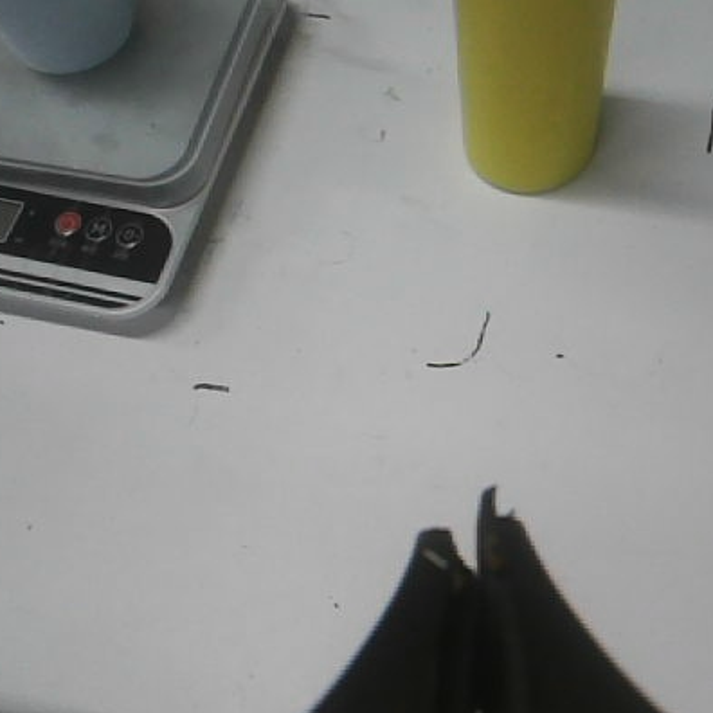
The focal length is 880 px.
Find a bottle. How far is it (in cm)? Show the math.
Location: (535, 67)
Edge pixels: (458, 67), (607, 67)
Span in the image = 607 - 458 = 149 px
Real span ≈ 6.0 cm
Distance from the camera = focal length · real span / span in the image = 880 · 6.0 / 149 = 35.4 cm
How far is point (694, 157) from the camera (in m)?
0.42
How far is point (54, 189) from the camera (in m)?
0.40
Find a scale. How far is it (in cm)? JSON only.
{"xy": [85, 159], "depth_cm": 38.4}
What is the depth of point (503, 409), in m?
0.37
